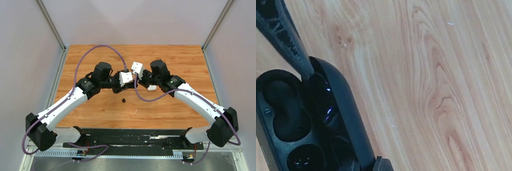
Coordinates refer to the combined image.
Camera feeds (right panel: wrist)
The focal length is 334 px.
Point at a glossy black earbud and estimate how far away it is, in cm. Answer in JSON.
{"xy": [302, 161], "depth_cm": 14.0}
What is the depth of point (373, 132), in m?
0.368
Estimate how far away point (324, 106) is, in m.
0.138
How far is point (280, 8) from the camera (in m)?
0.094
